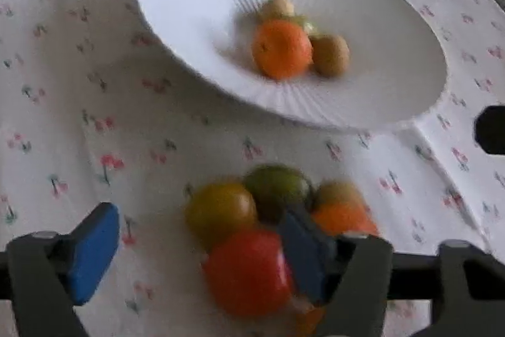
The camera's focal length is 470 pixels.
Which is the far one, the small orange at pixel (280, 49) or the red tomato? The small orange.
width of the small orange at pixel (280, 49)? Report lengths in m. 0.036 meters.
